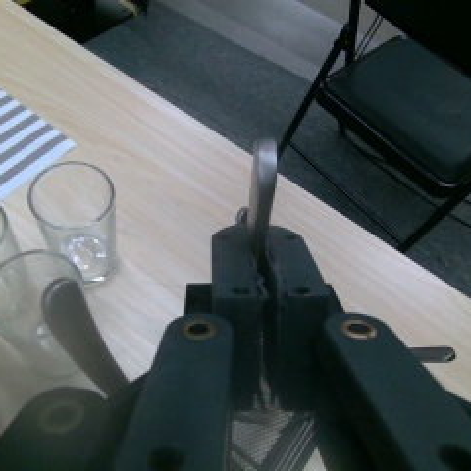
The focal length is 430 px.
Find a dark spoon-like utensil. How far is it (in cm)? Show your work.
Position in the image: (77, 326)
Edges: (63, 347), (96, 330)
Apparent size = √((96 - 63)² + (347 - 330)²) = 37 px
Actual size ≈ 1.4 cm
Distance = focal length · actual size / apparent size = 430 · 1.4 / 37 = 16.3 cm
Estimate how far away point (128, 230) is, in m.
0.435
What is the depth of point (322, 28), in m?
1.652
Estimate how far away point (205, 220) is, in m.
0.456
